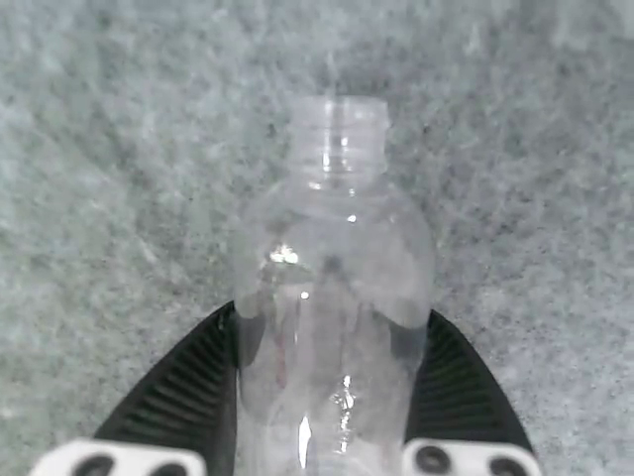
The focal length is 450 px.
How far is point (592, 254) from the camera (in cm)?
13.2
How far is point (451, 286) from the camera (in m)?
0.13
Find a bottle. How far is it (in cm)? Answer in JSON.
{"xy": [333, 263], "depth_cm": 11.2}
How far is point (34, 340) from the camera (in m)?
0.13
